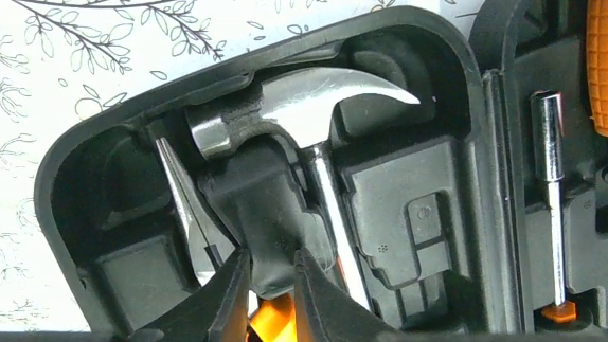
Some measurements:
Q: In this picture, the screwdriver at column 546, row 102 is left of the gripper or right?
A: right
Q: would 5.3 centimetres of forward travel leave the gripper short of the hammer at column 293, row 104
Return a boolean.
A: false
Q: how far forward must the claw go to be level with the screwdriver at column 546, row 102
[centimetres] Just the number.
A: 3.9
